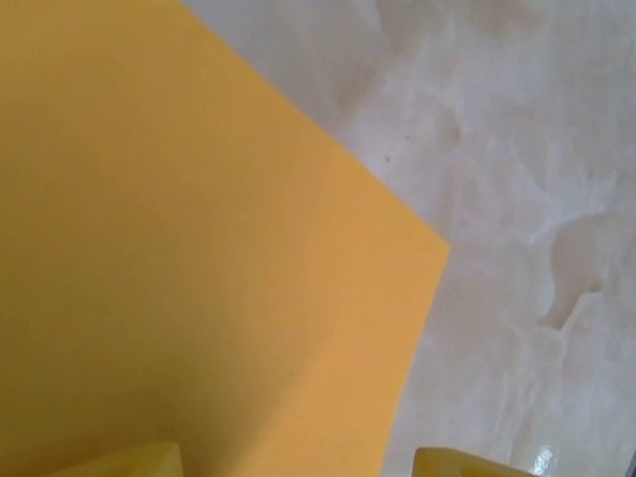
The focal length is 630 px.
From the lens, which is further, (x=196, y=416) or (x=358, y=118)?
(x=358, y=118)

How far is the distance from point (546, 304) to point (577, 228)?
28mm

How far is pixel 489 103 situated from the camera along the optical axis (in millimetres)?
164

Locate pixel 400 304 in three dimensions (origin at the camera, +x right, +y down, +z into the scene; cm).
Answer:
(1.8, 1.4, 13.8)

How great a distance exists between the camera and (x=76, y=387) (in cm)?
9.3

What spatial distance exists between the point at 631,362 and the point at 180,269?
173 millimetres

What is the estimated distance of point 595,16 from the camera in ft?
0.662

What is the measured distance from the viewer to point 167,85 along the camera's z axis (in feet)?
0.341

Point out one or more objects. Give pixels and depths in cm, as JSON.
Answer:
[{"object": "sheet", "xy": [79, 206], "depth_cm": 9.4}]

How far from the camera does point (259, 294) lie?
0.115m

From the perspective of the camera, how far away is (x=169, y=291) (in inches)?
4.07

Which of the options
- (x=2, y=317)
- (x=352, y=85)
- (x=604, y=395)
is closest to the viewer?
(x=2, y=317)

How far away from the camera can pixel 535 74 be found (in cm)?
17.9

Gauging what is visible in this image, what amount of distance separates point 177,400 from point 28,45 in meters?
0.060

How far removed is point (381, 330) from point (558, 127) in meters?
0.092

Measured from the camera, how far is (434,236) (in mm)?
145

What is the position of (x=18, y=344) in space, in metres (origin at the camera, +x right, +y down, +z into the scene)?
(-0.043, 0.015, 0.088)

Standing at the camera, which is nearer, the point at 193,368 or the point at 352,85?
the point at 193,368
